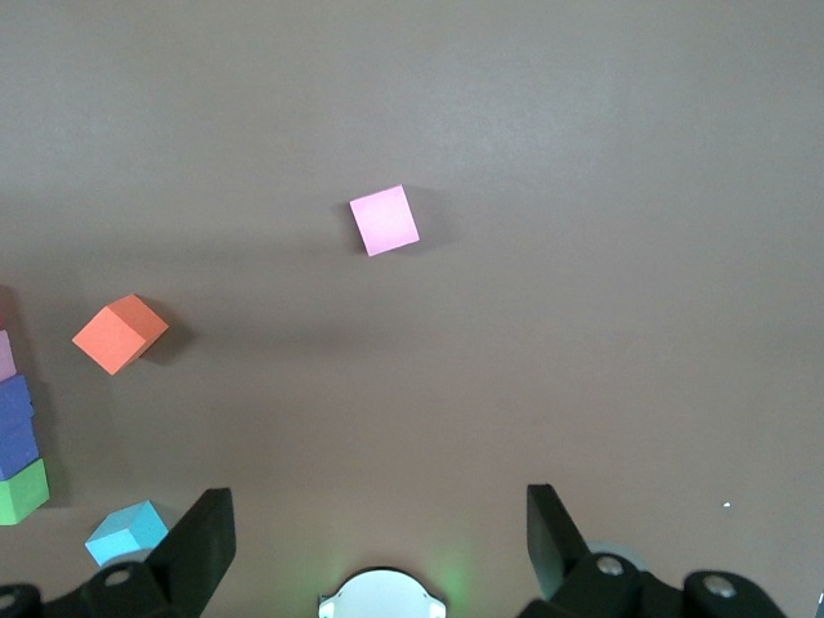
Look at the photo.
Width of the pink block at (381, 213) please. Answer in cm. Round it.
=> About 6 cm across.
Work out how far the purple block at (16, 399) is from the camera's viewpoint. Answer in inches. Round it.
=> 25 in.
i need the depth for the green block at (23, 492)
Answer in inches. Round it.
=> Approximately 25 in.
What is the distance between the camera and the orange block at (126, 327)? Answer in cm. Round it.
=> I'd estimate 57 cm.
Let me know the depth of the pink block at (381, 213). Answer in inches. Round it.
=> It's about 21 in away.
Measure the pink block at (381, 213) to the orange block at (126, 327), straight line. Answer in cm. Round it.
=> roughly 32 cm
